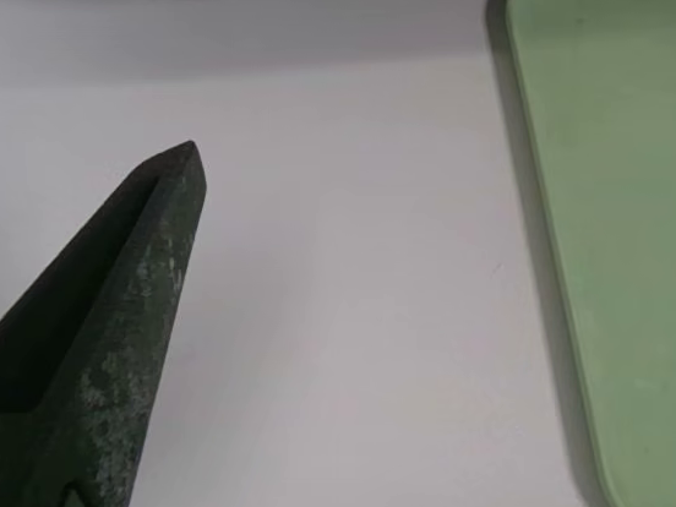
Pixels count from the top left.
Camera distance of the surface at (539, 394)? Tell me briefly.
It's roughly 30.0 cm from the lens.

closest to cam between the surface at (115, 435) and the surface at (218, 183)? Tell me briefly.
The surface at (115, 435) is the nearer one.

Need depth of the surface at (538, 179) from the camera. Tell me briefly.
Its depth is about 32.8 cm.

What depth would a depth sensor at the camera report for the surface at (221, 290)? Tell me briefly.
31.5 cm from the camera.

If I'm looking through this camera, how far away is the surface at (453, 247)? Tell me briefly.
32.1 cm.

What's the camera depth reading for the surface at (517, 388)? Tell me briefly.
It's roughly 30.1 cm from the lens.

